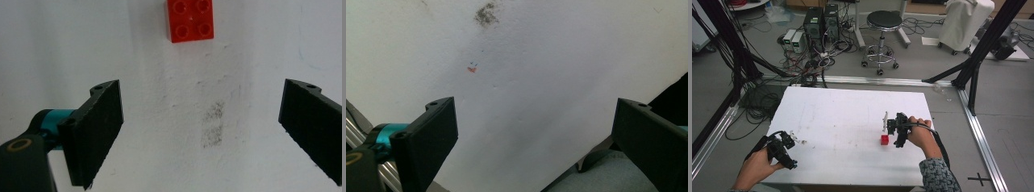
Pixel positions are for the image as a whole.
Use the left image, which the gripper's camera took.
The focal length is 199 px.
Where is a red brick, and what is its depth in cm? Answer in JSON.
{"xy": [190, 17], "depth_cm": 13.8}
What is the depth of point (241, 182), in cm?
24.1
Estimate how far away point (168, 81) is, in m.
0.191
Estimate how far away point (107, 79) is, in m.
0.182
